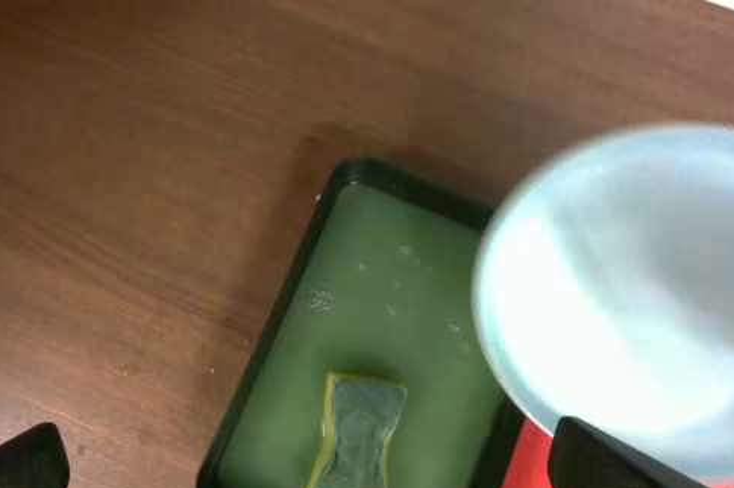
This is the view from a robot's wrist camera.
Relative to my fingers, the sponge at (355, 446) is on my right.
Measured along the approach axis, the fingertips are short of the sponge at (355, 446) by 0.18 m.
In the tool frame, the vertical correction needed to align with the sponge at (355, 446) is 0.18 m down.
